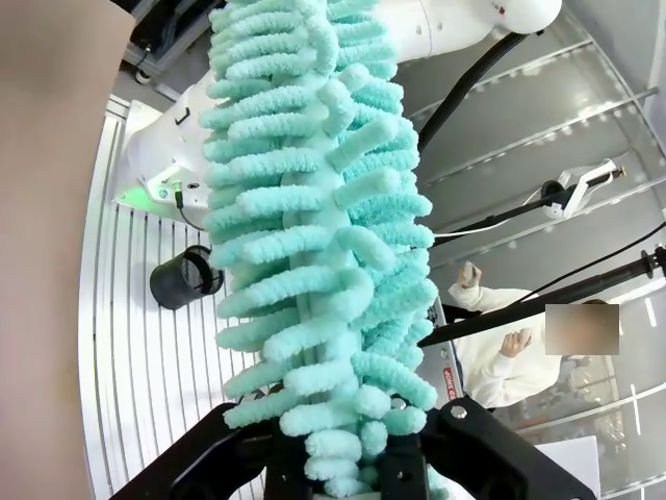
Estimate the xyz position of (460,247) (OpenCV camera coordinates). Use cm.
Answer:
(69.6, -12.4, 210.3)

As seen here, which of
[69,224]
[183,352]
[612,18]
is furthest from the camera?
[612,18]

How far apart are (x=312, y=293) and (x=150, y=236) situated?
0.490m

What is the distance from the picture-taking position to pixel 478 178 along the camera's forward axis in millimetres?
2109

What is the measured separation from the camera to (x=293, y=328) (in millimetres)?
94

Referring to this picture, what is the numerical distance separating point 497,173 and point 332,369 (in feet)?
7.370

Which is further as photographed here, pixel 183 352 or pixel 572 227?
pixel 572 227

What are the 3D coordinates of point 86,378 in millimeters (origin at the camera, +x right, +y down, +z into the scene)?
(-305, 132, 368)

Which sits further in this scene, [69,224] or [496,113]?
[496,113]

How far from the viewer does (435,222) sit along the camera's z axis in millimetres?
2202

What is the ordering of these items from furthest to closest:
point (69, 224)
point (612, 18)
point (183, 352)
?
point (612, 18) > point (183, 352) > point (69, 224)

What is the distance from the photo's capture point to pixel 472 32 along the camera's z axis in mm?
369

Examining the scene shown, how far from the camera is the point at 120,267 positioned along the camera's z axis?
1.478ft

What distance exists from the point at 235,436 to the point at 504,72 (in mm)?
2583

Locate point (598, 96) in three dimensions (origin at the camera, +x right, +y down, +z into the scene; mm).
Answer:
(1589, -1060, 1753)

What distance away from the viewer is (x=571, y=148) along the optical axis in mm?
1846

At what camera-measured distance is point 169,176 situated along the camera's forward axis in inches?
18.76

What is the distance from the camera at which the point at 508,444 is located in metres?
0.085

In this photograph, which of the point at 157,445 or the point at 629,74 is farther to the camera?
the point at 629,74

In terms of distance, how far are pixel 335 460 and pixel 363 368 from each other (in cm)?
2.6

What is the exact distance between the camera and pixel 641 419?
4.961 ft

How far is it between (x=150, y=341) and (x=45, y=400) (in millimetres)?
192

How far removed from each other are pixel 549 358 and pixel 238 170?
135.2 cm
